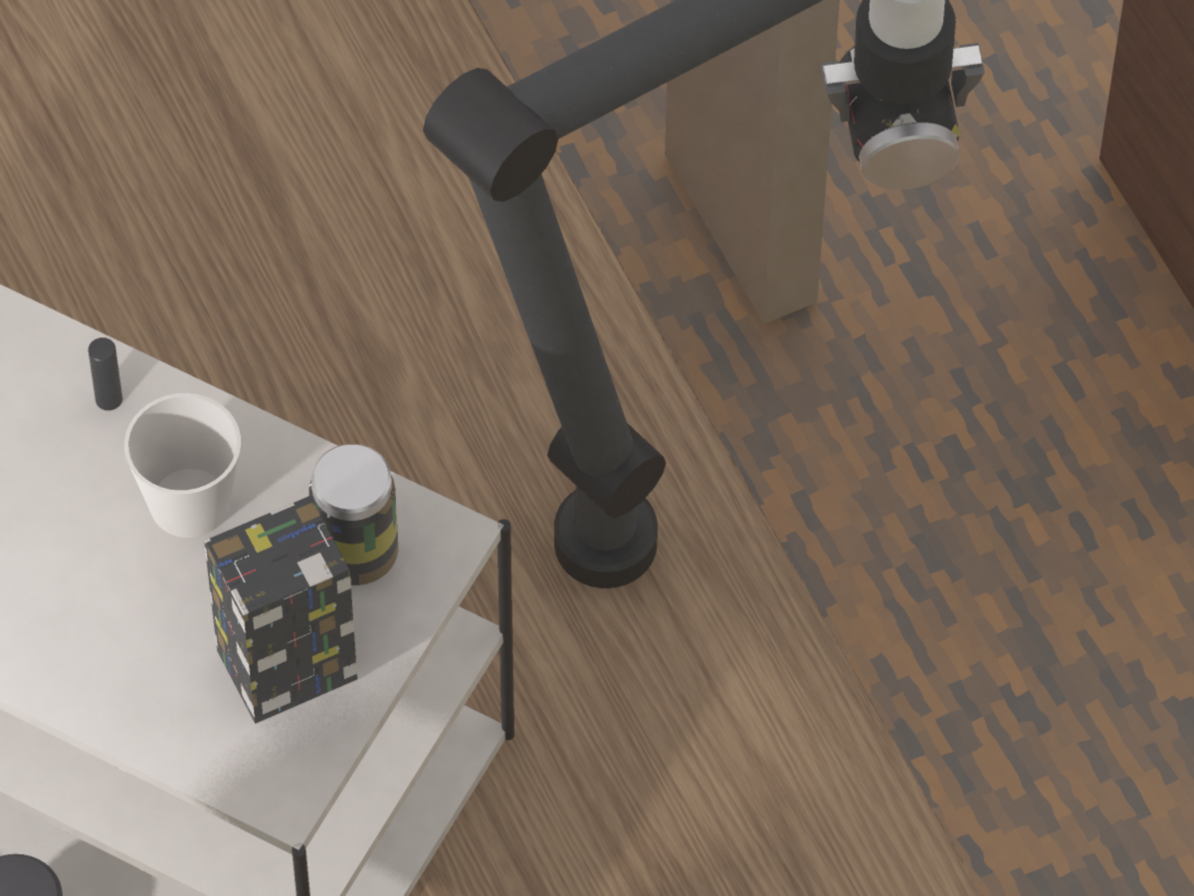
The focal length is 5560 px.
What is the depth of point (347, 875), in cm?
410.5
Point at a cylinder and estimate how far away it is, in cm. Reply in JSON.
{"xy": [104, 373], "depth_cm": 406.8}
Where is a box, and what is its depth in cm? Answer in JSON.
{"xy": [282, 608], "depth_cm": 386.1}
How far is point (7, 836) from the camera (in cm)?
429.9
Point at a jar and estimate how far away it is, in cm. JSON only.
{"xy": [358, 509], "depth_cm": 394.8}
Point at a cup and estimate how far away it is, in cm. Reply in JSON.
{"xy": [184, 461], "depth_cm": 407.9}
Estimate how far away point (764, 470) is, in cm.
547.8
